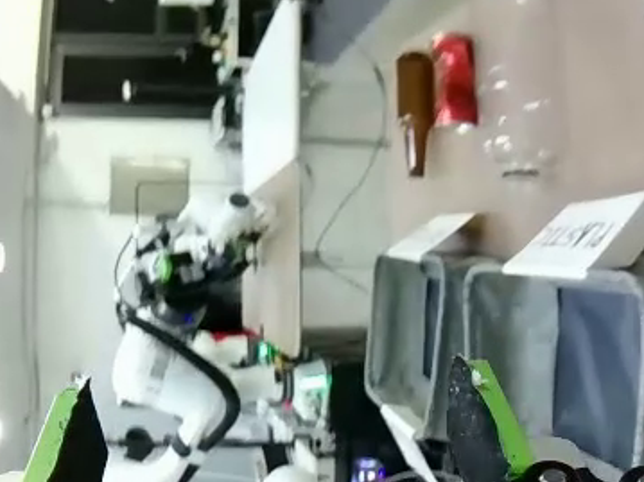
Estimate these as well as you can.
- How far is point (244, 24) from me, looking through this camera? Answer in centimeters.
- 467.2 cm
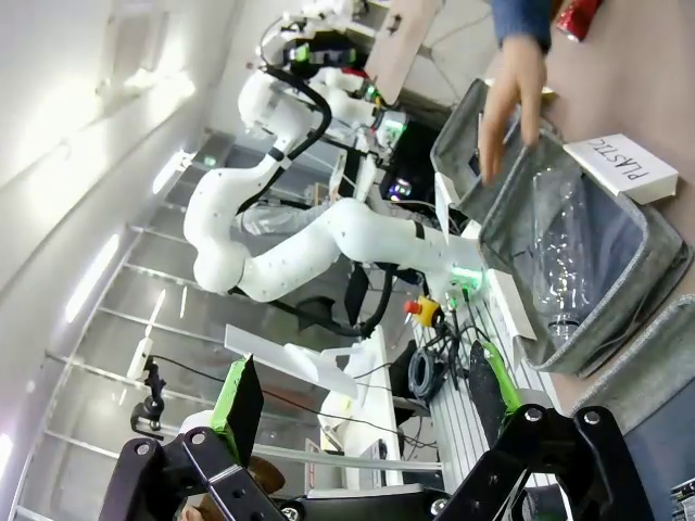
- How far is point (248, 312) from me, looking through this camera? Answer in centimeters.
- 353.9 cm
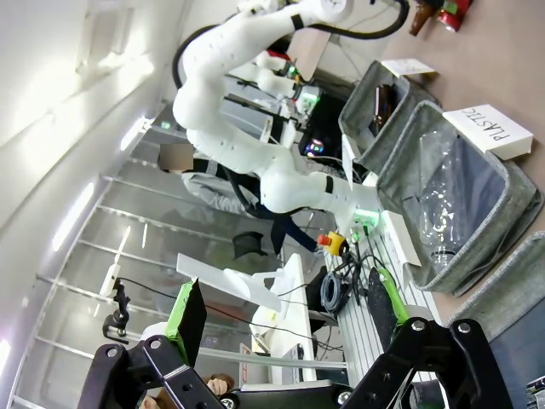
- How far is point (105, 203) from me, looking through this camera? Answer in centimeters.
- 334.1 cm
